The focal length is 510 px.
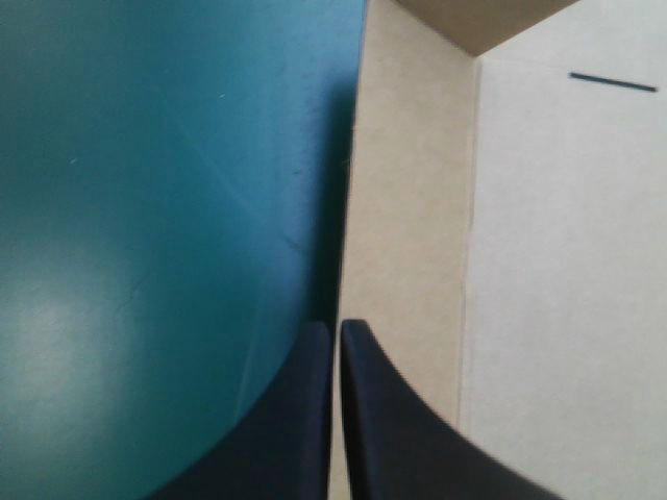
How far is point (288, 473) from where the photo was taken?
0.063 metres

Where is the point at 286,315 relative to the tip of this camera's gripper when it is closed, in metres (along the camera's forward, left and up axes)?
(0.156, 0.025, -0.017)

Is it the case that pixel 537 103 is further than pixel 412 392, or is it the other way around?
pixel 537 103

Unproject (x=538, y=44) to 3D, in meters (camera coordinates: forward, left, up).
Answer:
(0.325, -0.131, 0.113)

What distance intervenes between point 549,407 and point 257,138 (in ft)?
0.747

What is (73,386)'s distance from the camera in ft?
0.844

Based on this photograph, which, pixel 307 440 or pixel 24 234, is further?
pixel 24 234

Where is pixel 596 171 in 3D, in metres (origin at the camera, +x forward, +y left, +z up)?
(0.323, -0.166, 0.033)

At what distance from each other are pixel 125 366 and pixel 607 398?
0.273m

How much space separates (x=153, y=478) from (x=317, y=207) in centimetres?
15.9

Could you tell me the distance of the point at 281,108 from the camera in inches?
11.32

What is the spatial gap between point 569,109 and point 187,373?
0.274m

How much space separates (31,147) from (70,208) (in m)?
0.036

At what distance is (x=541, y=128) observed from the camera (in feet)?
1.044

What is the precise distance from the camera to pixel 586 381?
1.005 ft

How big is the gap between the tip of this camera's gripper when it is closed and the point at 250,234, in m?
0.166

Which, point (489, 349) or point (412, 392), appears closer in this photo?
point (412, 392)

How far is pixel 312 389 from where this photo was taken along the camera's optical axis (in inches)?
3.41

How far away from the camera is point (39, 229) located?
0.862 ft

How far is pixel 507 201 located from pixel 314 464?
268mm

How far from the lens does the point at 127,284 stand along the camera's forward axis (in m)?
0.268

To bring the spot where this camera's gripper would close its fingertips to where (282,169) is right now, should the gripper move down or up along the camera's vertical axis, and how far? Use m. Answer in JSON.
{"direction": "up", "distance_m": 0.062}

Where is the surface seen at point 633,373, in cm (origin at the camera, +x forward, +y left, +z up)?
(31.2, -18.2, -9.0)

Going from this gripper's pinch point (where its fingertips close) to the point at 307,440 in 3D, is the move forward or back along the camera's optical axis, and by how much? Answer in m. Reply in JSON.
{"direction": "back", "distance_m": 0.048}

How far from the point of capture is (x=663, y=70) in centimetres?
34.0
